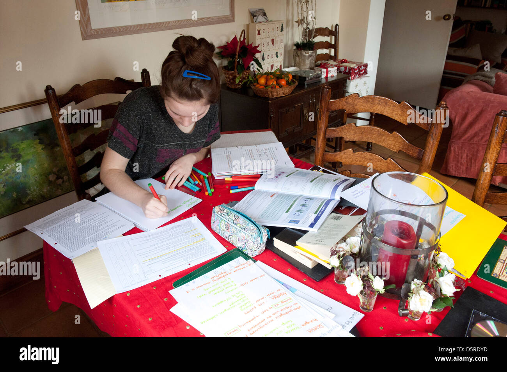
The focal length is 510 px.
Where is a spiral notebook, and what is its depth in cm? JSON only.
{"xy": [137, 213], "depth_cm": 155.5}
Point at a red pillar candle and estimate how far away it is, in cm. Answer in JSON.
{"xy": [393, 260], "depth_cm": 121.3}
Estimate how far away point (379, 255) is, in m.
1.22
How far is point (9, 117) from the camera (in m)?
2.20
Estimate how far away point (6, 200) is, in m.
2.29
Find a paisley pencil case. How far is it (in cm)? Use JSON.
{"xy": [239, 229], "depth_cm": 138.4}
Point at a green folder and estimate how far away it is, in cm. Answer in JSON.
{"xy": [212, 266], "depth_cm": 133.0}
